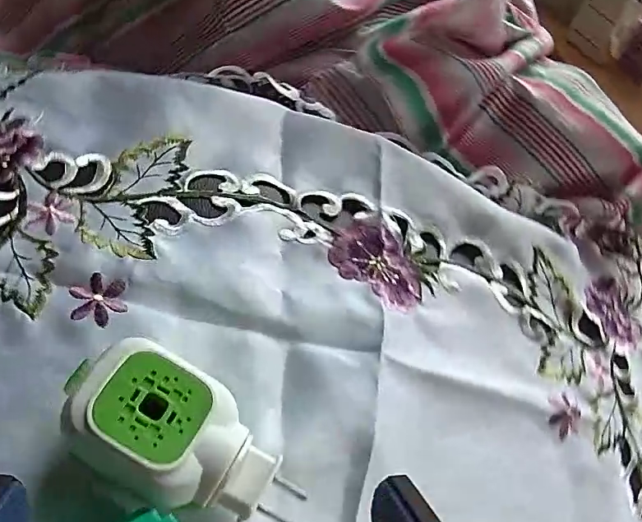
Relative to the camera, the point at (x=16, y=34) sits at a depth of 16.2 inches.
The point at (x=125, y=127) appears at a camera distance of 11.2 inches.
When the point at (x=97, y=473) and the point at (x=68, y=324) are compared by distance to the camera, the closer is the point at (x=97, y=473).
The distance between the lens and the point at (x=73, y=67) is 13.9 inches.
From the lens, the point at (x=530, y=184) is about 14.1 inches away.
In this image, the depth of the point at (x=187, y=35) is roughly 15.0 inches.
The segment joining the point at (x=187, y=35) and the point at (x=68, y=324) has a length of 11.1 inches.
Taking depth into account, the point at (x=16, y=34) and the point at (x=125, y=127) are 10.8 inches apart.
